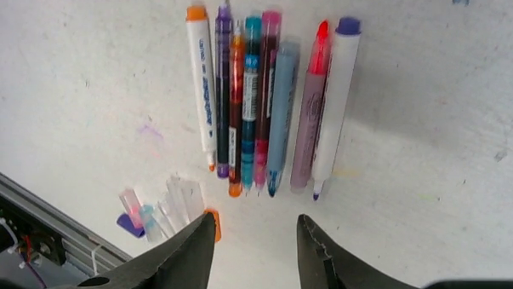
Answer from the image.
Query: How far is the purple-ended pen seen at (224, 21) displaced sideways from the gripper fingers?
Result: Just about 2.0 cm to the left.
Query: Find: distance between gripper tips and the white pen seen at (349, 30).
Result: The gap is 10.4 cm.
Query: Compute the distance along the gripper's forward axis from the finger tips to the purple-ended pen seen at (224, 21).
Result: Approx. 11.0 cm.
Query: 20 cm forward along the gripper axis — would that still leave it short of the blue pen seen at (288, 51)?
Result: No
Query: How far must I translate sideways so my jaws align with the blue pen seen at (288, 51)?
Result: It comes to 1.7 cm to the right.
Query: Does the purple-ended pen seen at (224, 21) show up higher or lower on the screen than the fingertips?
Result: In the picture, the purple-ended pen seen at (224, 21) appears higher than the fingertips.
